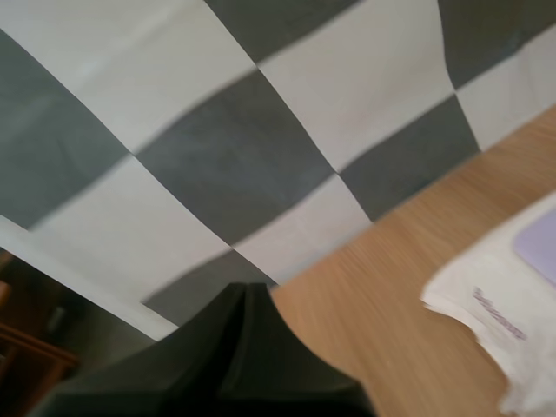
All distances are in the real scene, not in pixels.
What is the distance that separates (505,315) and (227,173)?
0.272m

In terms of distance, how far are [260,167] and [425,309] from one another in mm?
222

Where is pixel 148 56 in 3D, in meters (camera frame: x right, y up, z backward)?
(-0.111, 0.125, -0.275)

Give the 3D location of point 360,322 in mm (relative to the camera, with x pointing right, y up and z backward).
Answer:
(83, -125, -367)

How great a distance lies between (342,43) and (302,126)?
0.088 metres

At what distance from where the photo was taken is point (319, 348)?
0.374 meters

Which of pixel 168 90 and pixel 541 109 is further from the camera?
pixel 541 109

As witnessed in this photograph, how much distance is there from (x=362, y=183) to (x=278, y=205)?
0.105 meters

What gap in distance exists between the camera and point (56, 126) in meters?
0.295

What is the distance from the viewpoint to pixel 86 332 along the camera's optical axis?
2086 mm

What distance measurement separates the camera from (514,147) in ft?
1.255

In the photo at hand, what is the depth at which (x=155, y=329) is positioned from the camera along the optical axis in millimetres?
472

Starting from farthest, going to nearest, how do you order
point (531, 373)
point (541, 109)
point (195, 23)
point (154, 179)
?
point (541, 109) → point (154, 179) → point (195, 23) → point (531, 373)

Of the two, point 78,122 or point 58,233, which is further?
point 58,233

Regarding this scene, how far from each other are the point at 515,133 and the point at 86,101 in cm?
45.4

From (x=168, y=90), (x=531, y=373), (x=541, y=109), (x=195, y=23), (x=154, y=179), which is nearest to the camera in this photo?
(x=531, y=373)

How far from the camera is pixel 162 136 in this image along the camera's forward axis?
32.0cm

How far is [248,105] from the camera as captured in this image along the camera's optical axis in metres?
0.322

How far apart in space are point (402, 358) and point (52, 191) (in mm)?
375

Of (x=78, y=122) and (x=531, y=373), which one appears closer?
(x=531, y=373)

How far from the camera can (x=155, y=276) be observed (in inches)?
16.44

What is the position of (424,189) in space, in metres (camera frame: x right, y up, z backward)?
(0.175, 0.023, -0.422)

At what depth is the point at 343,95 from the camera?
1.111 feet
